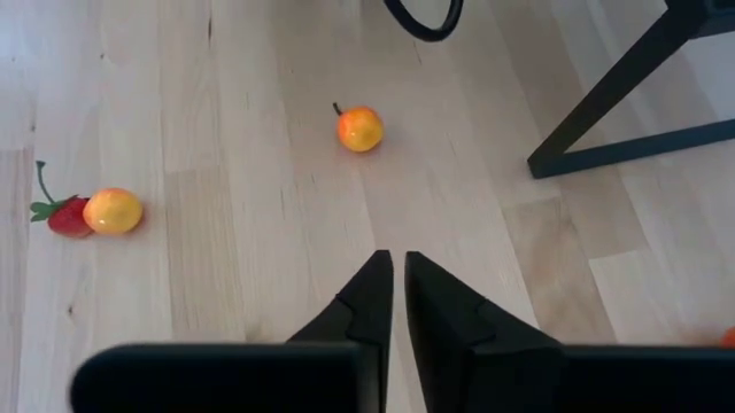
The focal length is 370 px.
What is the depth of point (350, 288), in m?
0.080
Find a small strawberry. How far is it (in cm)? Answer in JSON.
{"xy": [60, 211], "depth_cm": 24.4}
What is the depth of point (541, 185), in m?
0.271
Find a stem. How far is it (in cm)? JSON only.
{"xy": [39, 162], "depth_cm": 27.3}
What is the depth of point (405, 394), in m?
0.230
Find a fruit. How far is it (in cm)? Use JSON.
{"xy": [113, 210], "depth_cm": 23.7}
